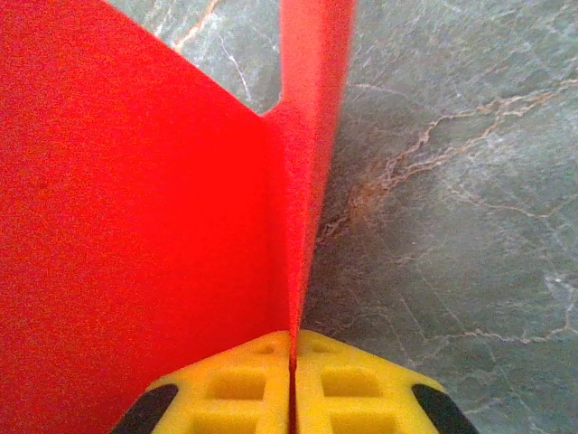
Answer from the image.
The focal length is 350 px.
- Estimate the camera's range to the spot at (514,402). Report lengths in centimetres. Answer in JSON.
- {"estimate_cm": 8.9}
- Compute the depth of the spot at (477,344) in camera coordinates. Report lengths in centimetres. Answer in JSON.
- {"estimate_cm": 9.4}
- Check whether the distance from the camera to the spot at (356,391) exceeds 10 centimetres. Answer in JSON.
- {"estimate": false}
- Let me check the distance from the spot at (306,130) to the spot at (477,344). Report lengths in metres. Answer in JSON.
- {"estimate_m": 0.079}
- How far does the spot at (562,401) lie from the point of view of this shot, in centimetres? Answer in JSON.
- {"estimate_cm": 8.4}
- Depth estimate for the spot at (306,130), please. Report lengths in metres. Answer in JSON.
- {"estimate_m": 0.113}
